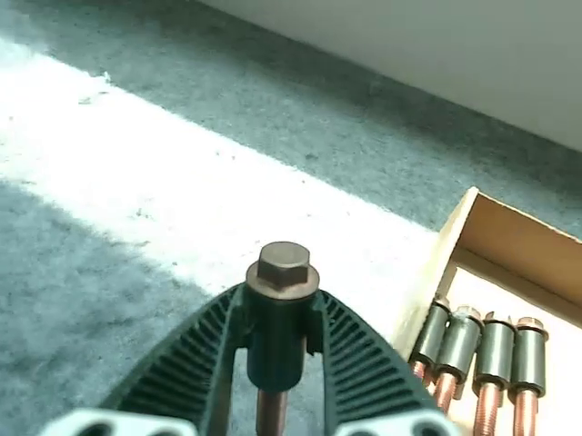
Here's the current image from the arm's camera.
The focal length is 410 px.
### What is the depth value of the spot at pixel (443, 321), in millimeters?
235

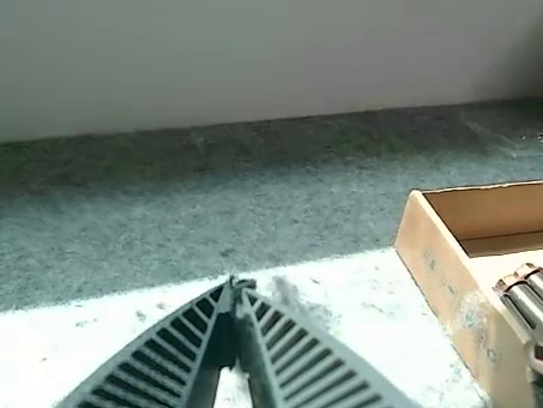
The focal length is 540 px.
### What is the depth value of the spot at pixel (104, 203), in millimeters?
401

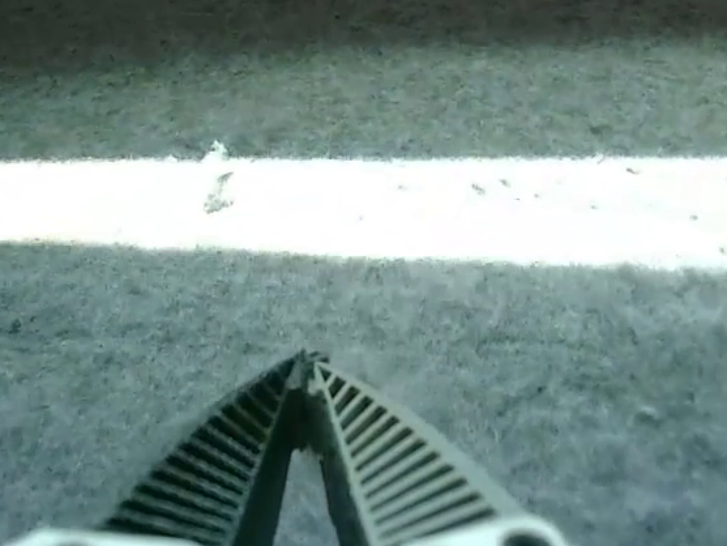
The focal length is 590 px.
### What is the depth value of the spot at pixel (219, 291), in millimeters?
233

